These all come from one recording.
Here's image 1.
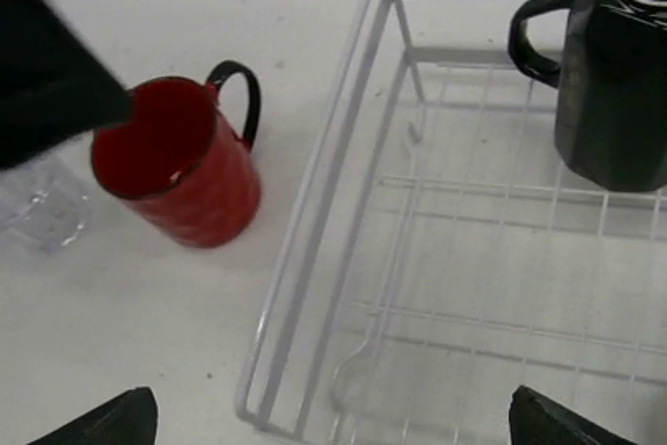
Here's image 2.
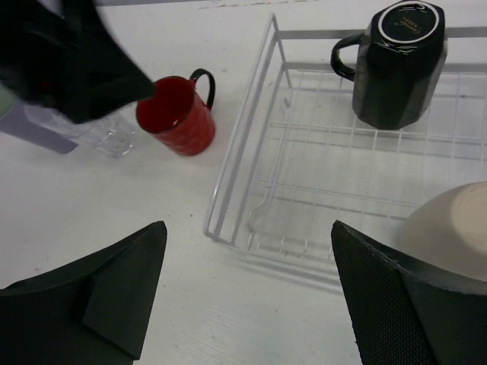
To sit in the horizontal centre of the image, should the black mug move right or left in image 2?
Left.

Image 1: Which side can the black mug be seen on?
Right.

